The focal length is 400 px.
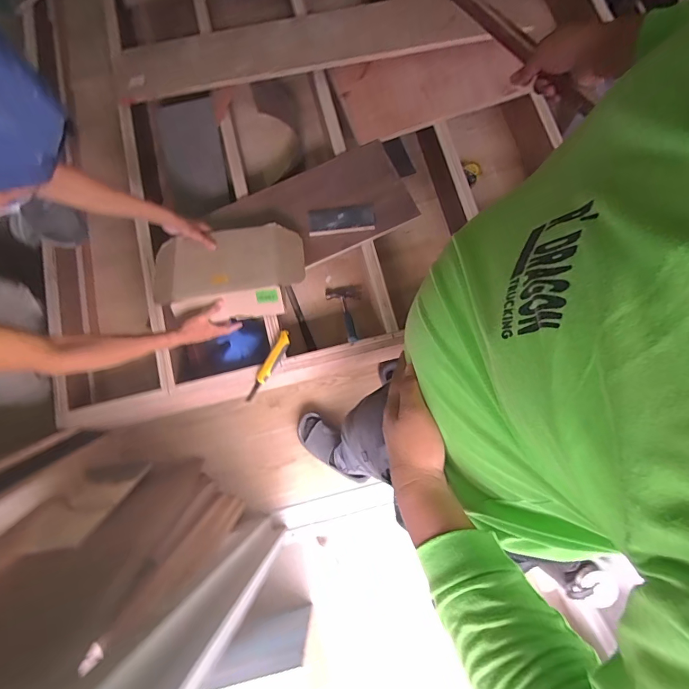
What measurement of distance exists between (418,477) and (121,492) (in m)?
1.031

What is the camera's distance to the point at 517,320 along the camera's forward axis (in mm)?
223

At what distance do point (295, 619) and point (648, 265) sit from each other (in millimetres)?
1344

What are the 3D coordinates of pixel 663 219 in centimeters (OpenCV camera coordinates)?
(12.5, -4.9, 16.2)

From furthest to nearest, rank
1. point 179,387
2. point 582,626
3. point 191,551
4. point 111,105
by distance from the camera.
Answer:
point 111,105 > point 582,626 > point 179,387 > point 191,551

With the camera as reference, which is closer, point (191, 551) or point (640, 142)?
point (640, 142)

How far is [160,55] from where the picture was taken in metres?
1.159

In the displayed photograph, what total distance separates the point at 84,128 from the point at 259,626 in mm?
1692

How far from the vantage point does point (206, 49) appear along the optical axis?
1152 mm

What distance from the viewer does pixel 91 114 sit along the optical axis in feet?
4.426

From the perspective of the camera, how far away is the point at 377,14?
45.93 inches

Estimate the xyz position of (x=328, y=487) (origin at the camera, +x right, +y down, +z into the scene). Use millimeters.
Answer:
(-53, 454, 1278)

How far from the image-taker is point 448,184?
1.218m

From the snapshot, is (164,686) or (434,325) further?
(164,686)

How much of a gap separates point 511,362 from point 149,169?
1355mm

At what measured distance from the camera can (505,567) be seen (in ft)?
1.044

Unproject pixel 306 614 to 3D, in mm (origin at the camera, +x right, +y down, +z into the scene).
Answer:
(-114, 800, 1190)

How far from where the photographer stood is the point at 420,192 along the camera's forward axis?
125.5 cm

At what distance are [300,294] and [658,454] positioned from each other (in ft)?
3.586

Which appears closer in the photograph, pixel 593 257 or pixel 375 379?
pixel 593 257

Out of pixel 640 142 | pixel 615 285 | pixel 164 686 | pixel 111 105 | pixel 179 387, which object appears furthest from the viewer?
pixel 111 105

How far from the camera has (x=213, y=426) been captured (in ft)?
4.222

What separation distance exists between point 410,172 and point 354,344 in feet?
1.912
